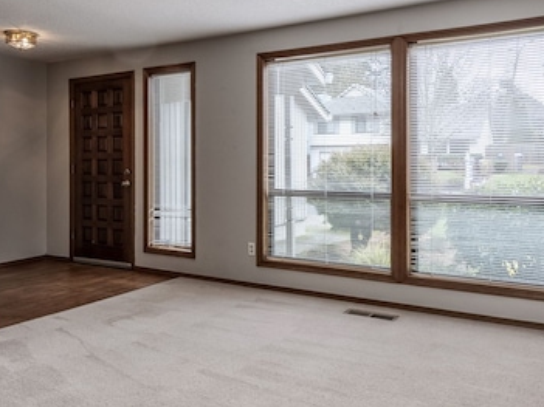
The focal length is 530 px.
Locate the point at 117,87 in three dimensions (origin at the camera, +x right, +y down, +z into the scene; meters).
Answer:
(-1.74, -1.31, 5.92)

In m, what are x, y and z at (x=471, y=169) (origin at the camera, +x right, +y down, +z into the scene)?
(1.52, -0.26, 4.01)

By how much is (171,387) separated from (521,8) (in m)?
3.40

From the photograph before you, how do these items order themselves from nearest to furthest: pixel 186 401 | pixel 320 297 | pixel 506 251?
1. pixel 186 401
2. pixel 506 251
3. pixel 320 297

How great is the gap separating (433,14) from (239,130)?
80.1 inches

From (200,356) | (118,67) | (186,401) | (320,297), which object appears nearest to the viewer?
(186,401)

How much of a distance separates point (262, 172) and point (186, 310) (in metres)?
1.44

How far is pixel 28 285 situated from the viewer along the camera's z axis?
520 cm

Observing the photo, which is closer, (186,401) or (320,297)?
(186,401)

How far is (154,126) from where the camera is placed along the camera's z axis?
226 inches

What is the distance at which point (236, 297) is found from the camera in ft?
15.4

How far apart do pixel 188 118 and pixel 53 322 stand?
2416 mm

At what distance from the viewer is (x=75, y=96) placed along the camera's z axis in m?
6.26

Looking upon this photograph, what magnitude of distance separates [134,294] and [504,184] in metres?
3.24

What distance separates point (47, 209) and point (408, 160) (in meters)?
4.55

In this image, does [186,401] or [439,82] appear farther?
[439,82]

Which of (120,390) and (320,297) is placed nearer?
(120,390)

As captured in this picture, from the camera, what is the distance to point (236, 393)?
2.77m

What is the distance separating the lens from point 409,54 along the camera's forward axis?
4218 mm

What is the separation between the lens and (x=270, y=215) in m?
5.05

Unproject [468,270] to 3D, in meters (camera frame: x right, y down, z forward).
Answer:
(1.51, 0.50, 4.09)

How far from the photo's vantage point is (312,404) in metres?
2.65

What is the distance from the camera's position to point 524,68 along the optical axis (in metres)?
3.77
